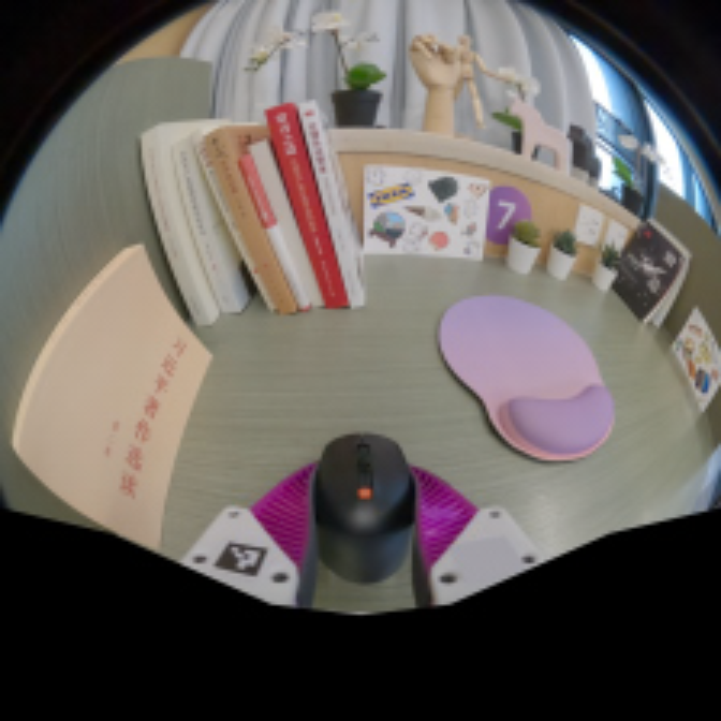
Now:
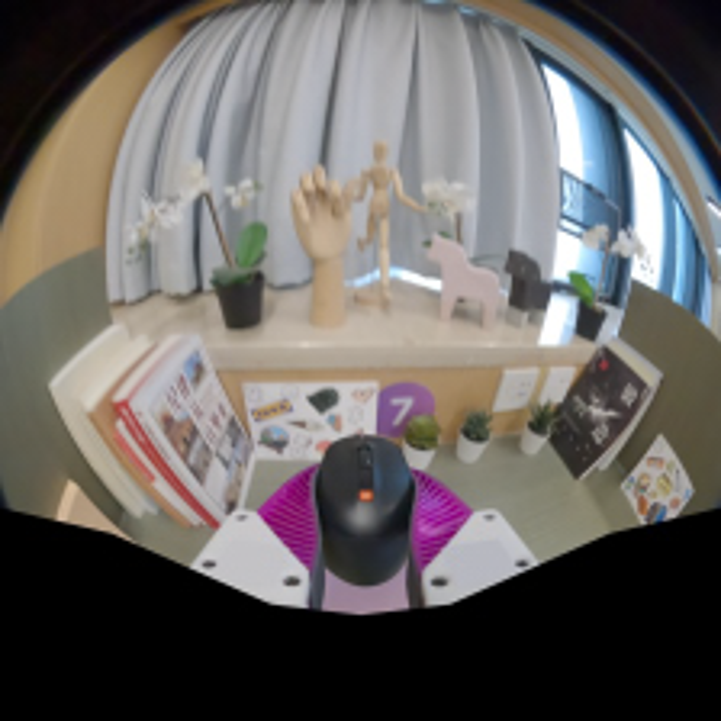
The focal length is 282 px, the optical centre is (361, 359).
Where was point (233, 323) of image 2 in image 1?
[347, 122]
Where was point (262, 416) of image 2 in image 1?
[380, 200]
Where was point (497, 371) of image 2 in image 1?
[575, 202]
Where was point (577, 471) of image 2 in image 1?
[640, 315]
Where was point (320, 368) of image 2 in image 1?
[443, 157]
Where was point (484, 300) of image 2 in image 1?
[558, 150]
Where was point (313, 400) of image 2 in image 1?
[434, 187]
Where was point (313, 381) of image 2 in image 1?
[435, 170]
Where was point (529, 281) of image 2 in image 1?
[587, 150]
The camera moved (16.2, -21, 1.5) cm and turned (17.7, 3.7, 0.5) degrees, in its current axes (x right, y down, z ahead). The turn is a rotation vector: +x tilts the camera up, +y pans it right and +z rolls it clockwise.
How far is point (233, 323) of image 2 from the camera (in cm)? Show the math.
In image 1: (347, 122)
Lens distortion: too large to triangulate
Estimated depth ≈ 42.4 cm
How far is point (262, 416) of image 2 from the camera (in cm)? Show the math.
In image 1: (380, 200)
Lens distortion: too large to triangulate
Estimated depth ≈ 43.4 cm
